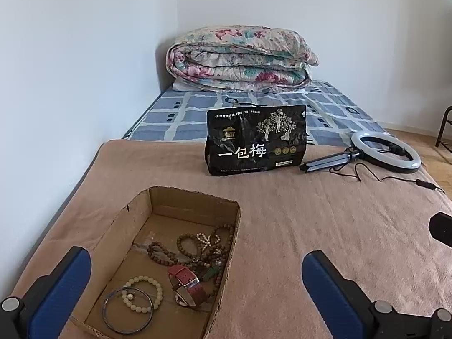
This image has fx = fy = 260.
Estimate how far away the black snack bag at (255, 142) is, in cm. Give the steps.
Physical span ≈ 14.6 cm
Opposite edges: (254, 106), (256, 171)
Span in pixels = √((256 − 254)² + (171 − 106)²) = 65 px
Depth = focal length × physical span ÷ span in pixels = 260 × 14.6 ÷ 65 = 58.4 cm
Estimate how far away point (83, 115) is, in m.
0.58
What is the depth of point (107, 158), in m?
0.64
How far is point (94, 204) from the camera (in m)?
0.50
